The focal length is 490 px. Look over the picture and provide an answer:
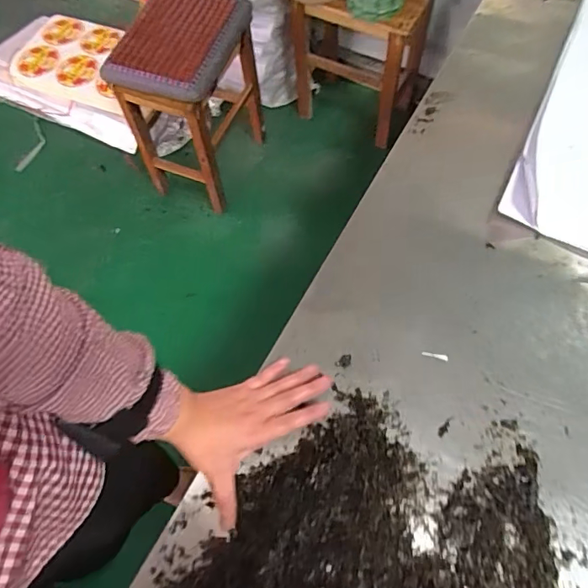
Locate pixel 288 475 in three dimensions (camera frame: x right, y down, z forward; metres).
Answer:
(-0.005, 0.196, 0.532)

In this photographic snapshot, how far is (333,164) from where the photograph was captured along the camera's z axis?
153.2 cm

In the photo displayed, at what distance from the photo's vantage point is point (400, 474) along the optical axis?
1.764 feet

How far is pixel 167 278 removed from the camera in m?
1.424

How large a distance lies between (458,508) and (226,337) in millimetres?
891

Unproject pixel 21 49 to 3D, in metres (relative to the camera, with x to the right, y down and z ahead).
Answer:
(-0.891, -0.801, 1.574)

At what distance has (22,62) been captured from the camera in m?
1.528

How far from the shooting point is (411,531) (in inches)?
20.27

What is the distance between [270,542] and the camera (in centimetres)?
49.8

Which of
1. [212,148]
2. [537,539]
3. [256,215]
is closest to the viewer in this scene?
[537,539]

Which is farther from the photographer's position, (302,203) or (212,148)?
(302,203)

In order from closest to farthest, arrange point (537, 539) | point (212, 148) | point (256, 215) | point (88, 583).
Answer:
point (537, 539) → point (88, 583) → point (212, 148) → point (256, 215)

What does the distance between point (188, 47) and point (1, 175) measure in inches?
35.67

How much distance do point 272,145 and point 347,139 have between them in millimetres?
265

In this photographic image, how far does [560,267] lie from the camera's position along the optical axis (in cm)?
64.5

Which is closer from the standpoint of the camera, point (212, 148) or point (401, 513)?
point (401, 513)

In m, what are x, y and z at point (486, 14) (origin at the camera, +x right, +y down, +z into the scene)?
(0.364, -0.528, 0.900)

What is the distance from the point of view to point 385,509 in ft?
1.699

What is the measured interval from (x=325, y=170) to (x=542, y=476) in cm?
117.5

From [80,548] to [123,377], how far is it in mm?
456

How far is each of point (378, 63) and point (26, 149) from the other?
48.04 inches

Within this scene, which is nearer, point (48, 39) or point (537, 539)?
point (537, 539)

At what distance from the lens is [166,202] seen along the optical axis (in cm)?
145.5
